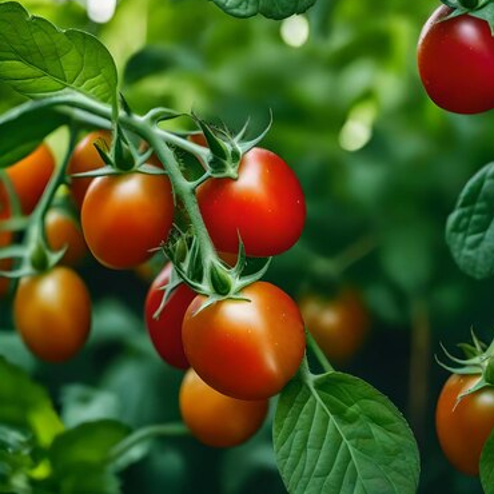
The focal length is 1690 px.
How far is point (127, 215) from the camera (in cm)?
56.3
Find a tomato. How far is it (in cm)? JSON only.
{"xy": [246, 342], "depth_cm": 53.8}
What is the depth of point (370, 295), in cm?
83.6
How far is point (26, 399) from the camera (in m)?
0.72
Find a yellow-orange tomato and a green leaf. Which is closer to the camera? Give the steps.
Yellow-orange tomato: pixel (469, 419), depth: about 57.3 cm
Green leaf: pixel (481, 224), depth: about 63.4 cm
Compare the depths: 57.3 < 63.4
Answer: yellow-orange tomato
